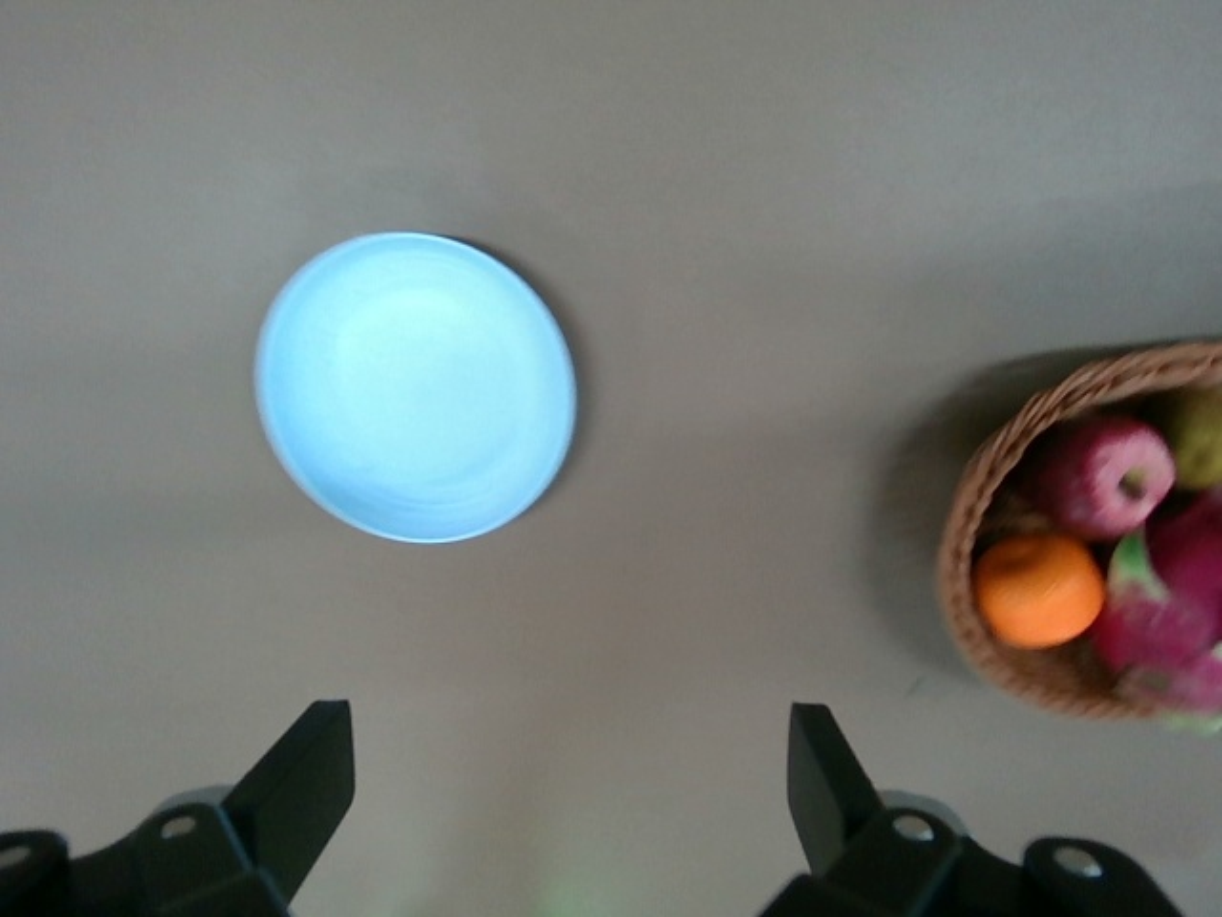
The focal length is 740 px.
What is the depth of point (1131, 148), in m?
0.44
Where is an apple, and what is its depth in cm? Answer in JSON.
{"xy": [1104, 474], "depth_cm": 40.8}
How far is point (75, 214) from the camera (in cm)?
46.0
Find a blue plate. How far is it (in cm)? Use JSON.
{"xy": [419, 386], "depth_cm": 48.4}
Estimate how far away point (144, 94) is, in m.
0.44
